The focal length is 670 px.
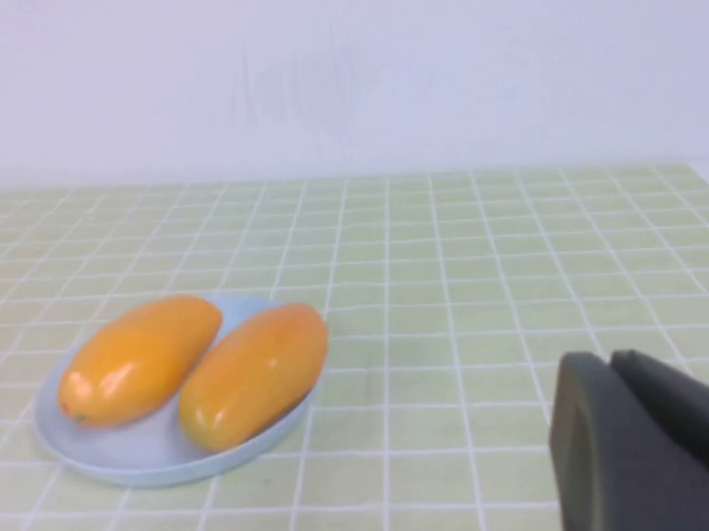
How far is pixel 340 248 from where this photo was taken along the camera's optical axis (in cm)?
66.0

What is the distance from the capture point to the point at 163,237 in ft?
2.332

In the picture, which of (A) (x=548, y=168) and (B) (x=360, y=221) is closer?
(B) (x=360, y=221)

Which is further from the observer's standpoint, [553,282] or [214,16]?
[214,16]

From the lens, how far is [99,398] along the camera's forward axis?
1.334 feet

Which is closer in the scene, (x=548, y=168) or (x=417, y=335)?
(x=417, y=335)

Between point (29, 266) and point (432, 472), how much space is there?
0.480m

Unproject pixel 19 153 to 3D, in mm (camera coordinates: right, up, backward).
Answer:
(-406, 155, -826)

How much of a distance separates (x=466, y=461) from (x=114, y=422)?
21.5cm

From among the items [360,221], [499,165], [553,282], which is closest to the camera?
[553,282]

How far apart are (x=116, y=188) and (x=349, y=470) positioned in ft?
1.942

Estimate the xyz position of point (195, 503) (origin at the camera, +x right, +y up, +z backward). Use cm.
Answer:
(-8.8, -12.6, -37.9)

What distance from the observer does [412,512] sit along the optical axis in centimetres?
36.2

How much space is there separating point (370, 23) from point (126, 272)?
37.3cm

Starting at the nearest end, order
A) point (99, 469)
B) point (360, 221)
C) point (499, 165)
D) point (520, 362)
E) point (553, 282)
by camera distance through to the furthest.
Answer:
point (99, 469), point (520, 362), point (553, 282), point (360, 221), point (499, 165)

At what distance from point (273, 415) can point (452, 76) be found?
50.2 centimetres

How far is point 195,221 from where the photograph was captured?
746 millimetres

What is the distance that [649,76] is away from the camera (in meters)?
0.763

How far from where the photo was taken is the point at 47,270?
0.658 metres

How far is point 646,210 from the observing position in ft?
2.269

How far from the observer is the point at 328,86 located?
770mm

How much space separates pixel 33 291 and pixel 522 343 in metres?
0.436

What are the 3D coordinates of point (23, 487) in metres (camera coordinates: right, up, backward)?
(-0.194, -0.123, -0.400)
